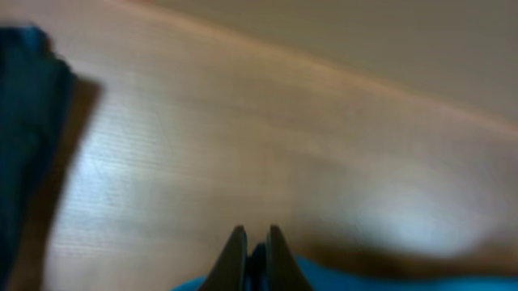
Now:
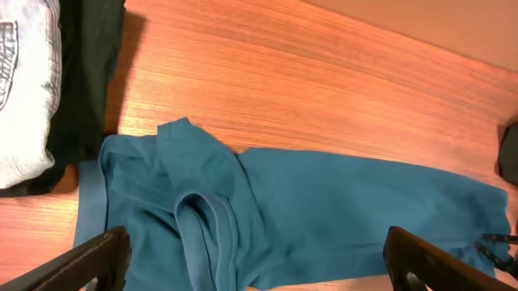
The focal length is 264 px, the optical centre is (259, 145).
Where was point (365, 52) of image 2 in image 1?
[398, 123]
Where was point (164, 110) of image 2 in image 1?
[120, 213]
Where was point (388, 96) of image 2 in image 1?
[428, 183]
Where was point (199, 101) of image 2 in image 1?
[170, 199]
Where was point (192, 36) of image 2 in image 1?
[166, 107]
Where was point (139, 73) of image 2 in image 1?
[88, 161]
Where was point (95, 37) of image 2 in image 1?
[13, 123]
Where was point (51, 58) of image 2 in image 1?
out of view
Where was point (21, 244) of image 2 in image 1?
out of view
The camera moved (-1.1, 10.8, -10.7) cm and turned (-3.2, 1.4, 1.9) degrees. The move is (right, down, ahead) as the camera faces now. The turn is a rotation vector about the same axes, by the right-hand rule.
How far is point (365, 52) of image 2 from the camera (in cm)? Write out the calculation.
Same point in image 1: (398, 123)
Lens distortion: small
Without the rotation = (398, 123) rotated by (3.2, -1.4, -1.9) degrees = (390, 104)
Disparity in y = 104 − 52 = 52 px
Pixels from centre = 104 − 145 = -41 px
Depth = (focal length × move down − pixels from centre × move ahead) / disparity = (264 × 10.8 − (-41) × (-10.7)) / 52 = (2851.2 − 438.7) / 52 = 2412.5 / 52 = 46.4 cm
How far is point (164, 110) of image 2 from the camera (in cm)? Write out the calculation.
Same point in image 1: (120, 213)
Lens distortion: small
Without the rotation = (120, 213) rotated by (3.2, -1.4, -1.9) degrees = (116, 203)
Disparity in y = 203 − 110 = 93 px
Pixels from centre = 203 − 145 = 58 px
Depth = (focal length × move down − pixels from centre × move ahead) / disparity = (264 × 10.8 − 58 × (-10.7)) / 93 = (2851.2 − (-620.6)) / 93 = 3471.8 / 93 = 37.3 cm
